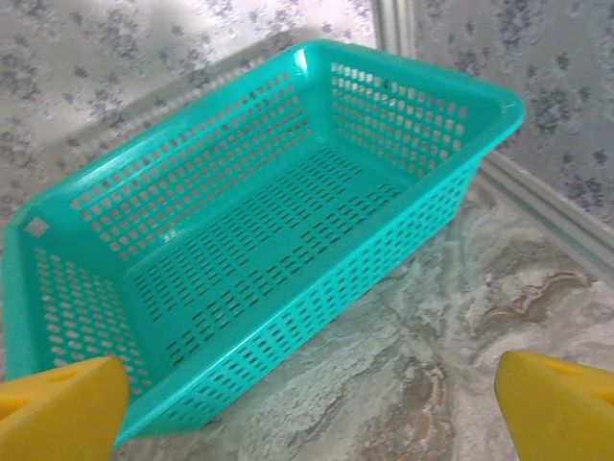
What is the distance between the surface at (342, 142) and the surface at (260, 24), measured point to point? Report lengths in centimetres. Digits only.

18.0

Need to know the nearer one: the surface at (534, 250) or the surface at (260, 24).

surface at (534, 250)

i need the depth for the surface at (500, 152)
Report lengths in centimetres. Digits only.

42.1

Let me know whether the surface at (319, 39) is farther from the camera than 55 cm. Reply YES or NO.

NO

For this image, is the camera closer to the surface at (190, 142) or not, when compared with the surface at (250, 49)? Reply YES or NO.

YES

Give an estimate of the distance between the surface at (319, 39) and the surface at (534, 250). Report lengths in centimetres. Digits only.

28.8

